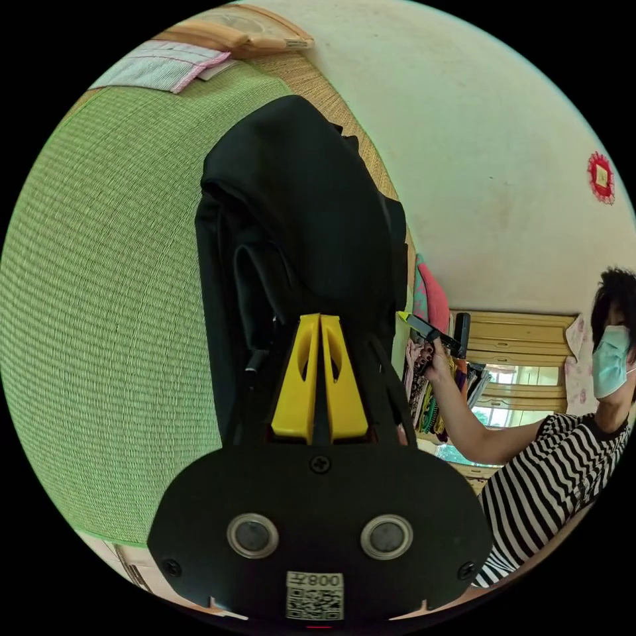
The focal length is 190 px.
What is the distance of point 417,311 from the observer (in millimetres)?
899

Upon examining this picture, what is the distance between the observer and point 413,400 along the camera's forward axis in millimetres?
816

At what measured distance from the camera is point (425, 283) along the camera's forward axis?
96.4 cm

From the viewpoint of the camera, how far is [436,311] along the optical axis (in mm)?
947

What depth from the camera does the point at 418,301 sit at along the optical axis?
92.6 cm
